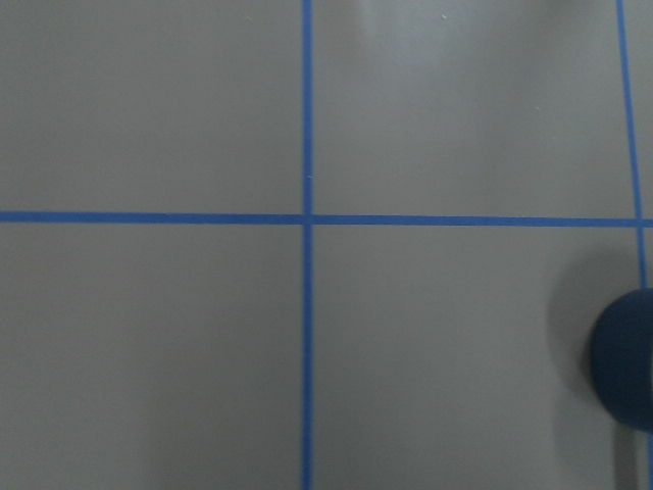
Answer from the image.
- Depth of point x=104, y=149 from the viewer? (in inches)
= 16.9
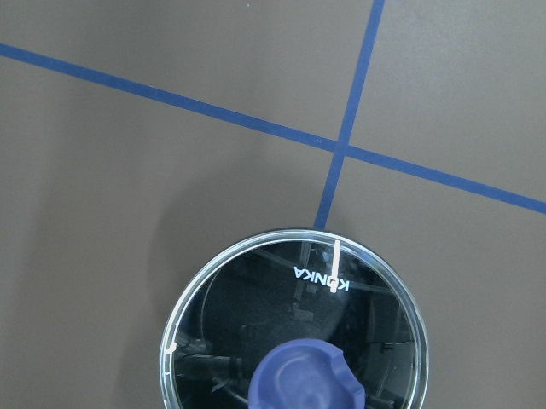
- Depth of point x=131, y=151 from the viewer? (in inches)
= 13.3
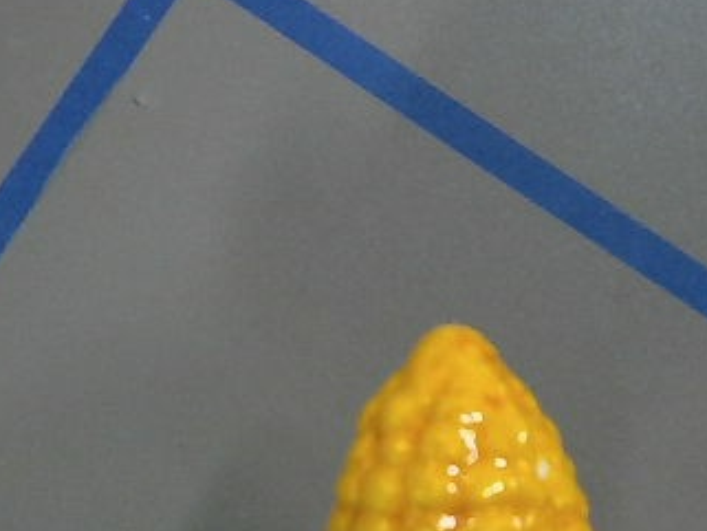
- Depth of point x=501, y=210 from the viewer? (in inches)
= 9.7
